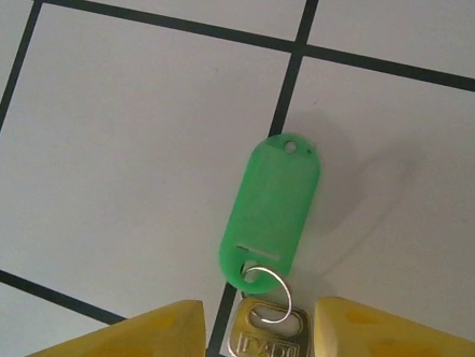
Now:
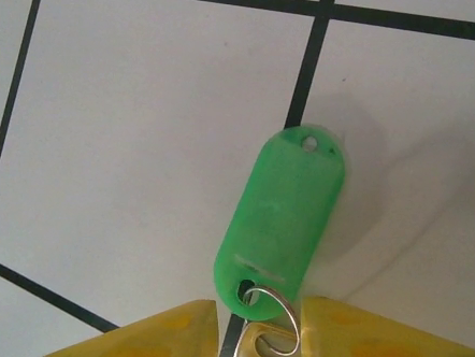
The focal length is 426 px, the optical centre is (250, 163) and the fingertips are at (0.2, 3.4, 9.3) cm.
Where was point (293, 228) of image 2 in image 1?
[283, 216]
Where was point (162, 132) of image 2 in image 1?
[158, 142]
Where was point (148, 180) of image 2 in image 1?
[145, 183]
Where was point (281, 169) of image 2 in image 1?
[269, 169]
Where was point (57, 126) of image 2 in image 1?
[53, 136]
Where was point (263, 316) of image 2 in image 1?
[261, 290]
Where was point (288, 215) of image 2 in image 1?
[278, 206]
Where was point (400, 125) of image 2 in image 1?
[360, 136]
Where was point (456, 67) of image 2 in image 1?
[400, 97]
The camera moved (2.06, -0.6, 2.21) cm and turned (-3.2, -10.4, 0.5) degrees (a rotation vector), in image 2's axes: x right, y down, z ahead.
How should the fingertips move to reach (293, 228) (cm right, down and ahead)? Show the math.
Same point in image 1: (283, 216)
Lens distortion: small
With the camera's turn undone = (283, 216) rotated by (3.2, 10.4, -0.5) degrees = (363, 193)
Shift in x = 363 - 293 = 70 px
Pixels from centre = 363 - 250 = 113 px
Depth = (focal length * move right - pixels from centre * move ahead) / shift = (426 * 2.06 - 113 * 2.21) / 70 = (877.56 - 249.73) / 70 = 627.83 / 70 = 9.0 cm
Right of the camera = (x - centre x) * depth / focal length = (293 - 250) * 9.0 / 426 = 0.9 cm
Down from the camera = (y - centre y) * depth / focal length = (228 - 163) * 9.0 / 426 = 1.4 cm
From the fingertips = (right, down, depth) - fingertips = (0.9, 1.4, 9.0) - (0.2, 3.4, 9.3) = (0.7, -2.0, -0.3) cm
Between the fingers? no
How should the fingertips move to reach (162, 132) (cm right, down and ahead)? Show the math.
Same point in image 1: (158, 142)
Lens distortion: small
With the camera's turn undone = (158, 142) rotated by (3.2, 10.4, -0.5) degrees = (236, 119)
Shift in x = 236 - 162 = 74 px
Pixels from centre = 236 - 250 = -14 px
Depth = (focal length * move right - pixels from centre * move ahead) / shift = (426 * 2.06 - (-14) * 2.21) / 74 = (877.56 - (-30.94)) / 74 = 908.5 / 74 = 12.3 cm
Right of the camera = (x - centre x) * depth / focal length = (162 - 250) * 12.3 / 426 = -2.5 cm
Down from the camera = (y - centre y) * depth / focal length = (132 - 163) * 12.3 / 426 = -0.9 cm
From the fingertips = (right, down, depth) - fingertips = (-2.5, -0.9, 12.3) - (0.2, 3.4, 9.3) = (-2.7, -4.3, 3.0) cm
Between the fingers? no
